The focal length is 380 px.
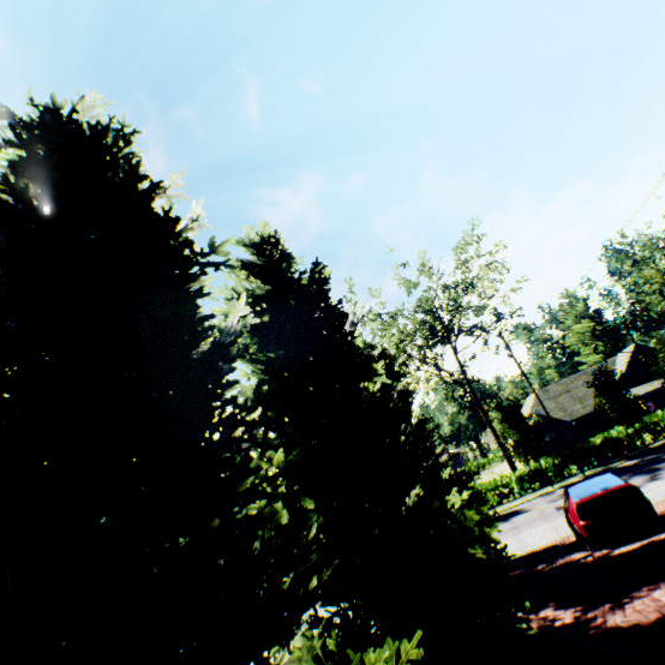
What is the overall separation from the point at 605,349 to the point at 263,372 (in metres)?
79.3

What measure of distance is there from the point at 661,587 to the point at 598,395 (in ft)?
88.4

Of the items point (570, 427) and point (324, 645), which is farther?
point (570, 427)

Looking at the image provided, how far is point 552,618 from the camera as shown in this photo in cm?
699

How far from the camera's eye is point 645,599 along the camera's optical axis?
19.7ft

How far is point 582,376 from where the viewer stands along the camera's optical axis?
4389cm

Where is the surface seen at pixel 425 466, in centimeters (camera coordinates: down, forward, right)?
(440, 1277, 309)

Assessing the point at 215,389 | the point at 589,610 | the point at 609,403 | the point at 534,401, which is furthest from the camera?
the point at 534,401

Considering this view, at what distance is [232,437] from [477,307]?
1442 inches

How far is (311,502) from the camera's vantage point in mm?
3340

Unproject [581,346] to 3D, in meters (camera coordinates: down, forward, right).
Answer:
(2.80, 77.25, 51.62)

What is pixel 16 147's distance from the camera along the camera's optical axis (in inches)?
139

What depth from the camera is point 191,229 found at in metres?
4.11

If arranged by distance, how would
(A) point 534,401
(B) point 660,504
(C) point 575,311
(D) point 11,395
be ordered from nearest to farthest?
(D) point 11,395 < (B) point 660,504 < (A) point 534,401 < (C) point 575,311

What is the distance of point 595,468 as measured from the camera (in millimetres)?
28042

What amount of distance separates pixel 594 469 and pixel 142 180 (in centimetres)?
3400

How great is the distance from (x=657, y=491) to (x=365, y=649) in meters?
17.8

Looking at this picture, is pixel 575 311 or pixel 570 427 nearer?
pixel 570 427

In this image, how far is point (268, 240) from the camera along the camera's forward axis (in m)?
10.3

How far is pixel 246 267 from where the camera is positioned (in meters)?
10.0

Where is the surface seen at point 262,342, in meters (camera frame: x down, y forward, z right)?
(0.21, 8.75, -1.57)

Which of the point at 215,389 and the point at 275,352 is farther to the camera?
the point at 275,352

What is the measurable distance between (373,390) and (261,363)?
2718mm
